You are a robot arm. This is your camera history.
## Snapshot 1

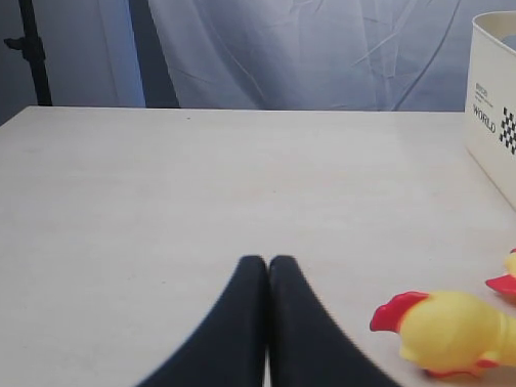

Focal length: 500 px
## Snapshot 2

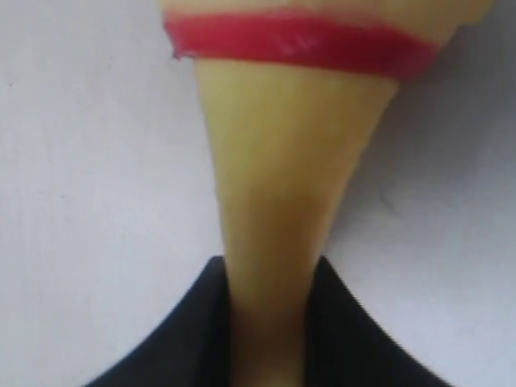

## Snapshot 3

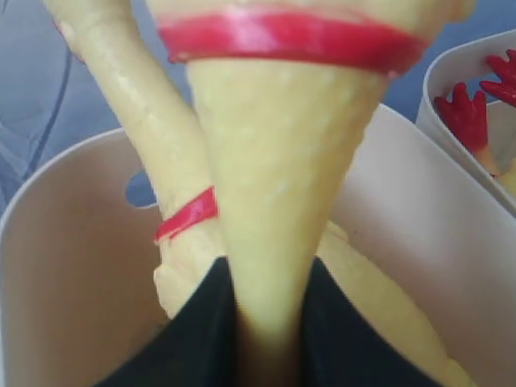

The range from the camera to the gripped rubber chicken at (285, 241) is 3.7 inches.
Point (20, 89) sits 15.8 inches from the camera.
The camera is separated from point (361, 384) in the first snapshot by 2.7 inches.
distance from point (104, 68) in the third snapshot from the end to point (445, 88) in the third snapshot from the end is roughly 27.1 inches
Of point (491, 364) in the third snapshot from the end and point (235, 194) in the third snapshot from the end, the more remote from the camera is point (235, 194) in the third snapshot from the end.
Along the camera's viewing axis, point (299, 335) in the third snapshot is 3.9 inches out.
